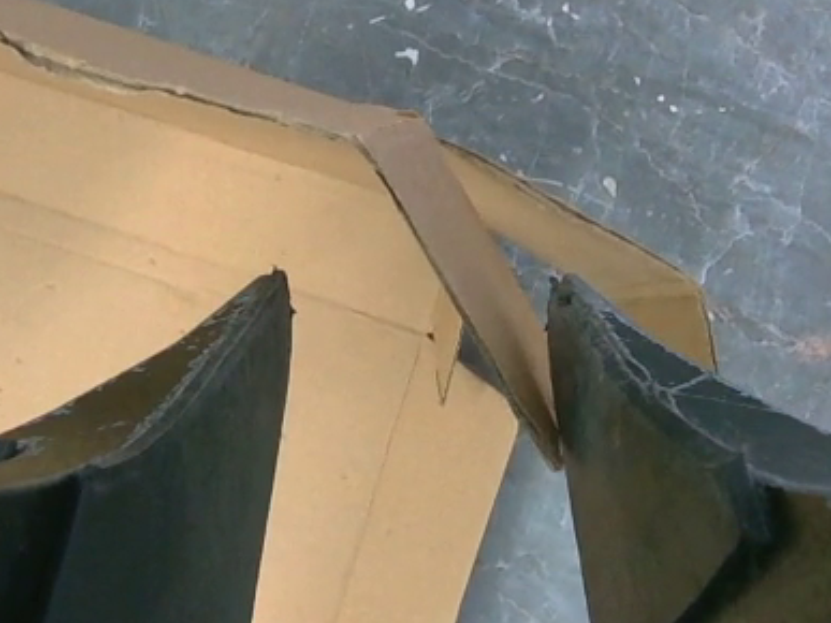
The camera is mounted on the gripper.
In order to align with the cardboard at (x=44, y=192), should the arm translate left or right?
Left
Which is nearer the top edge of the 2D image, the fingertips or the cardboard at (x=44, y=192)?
The cardboard at (x=44, y=192)
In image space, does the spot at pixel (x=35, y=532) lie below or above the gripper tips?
Below
